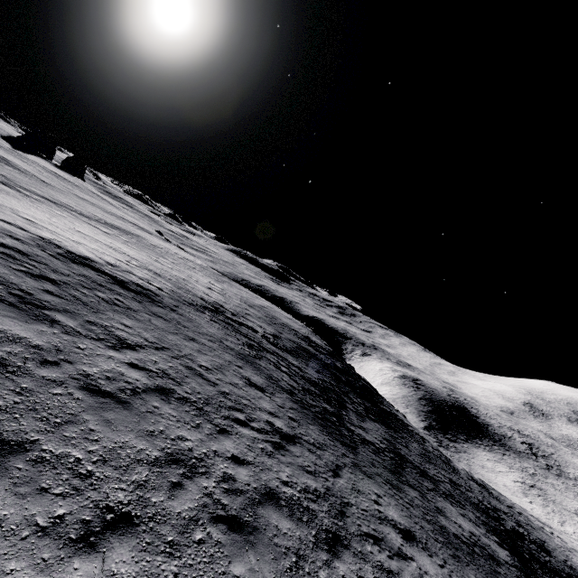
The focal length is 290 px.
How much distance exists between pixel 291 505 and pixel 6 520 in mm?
6105

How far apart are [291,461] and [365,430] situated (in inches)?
437

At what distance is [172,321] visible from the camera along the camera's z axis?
46.2ft

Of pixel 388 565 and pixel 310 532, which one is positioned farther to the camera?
pixel 388 565

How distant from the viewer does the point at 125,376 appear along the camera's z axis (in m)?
8.07

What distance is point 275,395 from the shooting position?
1408 cm

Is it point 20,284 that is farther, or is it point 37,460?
point 20,284

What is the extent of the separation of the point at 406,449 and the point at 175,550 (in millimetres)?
21626

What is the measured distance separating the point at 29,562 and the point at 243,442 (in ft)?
18.8

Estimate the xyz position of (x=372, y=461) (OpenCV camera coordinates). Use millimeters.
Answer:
(4365, 8990, 15102)

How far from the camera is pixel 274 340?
2352cm

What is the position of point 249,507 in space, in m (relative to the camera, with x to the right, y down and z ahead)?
(-0.91, 5.06, 6.70)

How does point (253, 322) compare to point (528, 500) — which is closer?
point (253, 322)

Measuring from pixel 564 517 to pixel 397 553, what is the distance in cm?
7052

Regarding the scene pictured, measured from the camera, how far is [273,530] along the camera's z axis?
6562 mm

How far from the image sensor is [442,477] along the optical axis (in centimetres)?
2202

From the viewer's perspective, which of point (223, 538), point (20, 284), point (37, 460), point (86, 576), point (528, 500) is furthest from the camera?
point (528, 500)

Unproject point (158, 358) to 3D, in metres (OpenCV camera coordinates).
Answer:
(-4.55, 2.44, 10.09)

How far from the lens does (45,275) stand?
1069cm

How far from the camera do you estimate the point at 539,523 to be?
1199 inches

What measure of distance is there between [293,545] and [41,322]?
8646 mm

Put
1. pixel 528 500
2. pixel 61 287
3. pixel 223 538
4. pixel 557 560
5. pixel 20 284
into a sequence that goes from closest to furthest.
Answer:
pixel 223 538, pixel 20 284, pixel 61 287, pixel 557 560, pixel 528 500

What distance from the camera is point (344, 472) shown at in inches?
461
